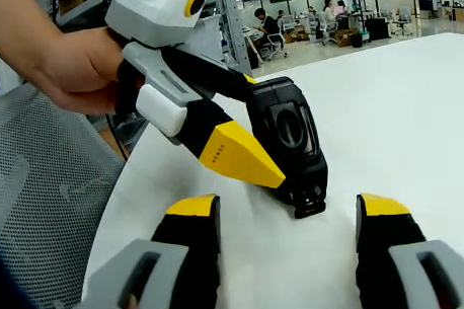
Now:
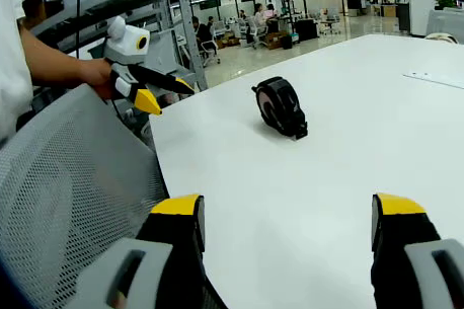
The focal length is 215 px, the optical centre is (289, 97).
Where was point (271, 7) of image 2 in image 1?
[341, 3]
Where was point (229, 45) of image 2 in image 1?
[298, 39]
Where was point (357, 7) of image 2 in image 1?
[428, 9]
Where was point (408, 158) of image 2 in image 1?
out of view
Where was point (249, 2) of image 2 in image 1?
out of view
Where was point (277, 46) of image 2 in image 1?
[346, 43]
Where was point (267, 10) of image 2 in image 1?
[338, 6]
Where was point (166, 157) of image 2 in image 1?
[126, 175]
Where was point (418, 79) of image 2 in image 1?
out of view
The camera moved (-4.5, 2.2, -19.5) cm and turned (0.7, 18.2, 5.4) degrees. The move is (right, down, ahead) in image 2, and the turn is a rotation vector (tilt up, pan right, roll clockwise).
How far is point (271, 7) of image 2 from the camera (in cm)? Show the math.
Match in image 1: (341, 3)
Lens distortion: too large to triangulate
Estimated depth ≈ 538.3 cm
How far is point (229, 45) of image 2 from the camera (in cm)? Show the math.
Match in image 1: (298, 39)
Lens distortion: small
Without the rotation = (298, 39) rotated by (-0.7, -18.2, -5.4) degrees = (223, 42)
Parallax in x = 223 − 229 = -6 px, too small to triangulate
Estimated depth ≈ 564.3 cm
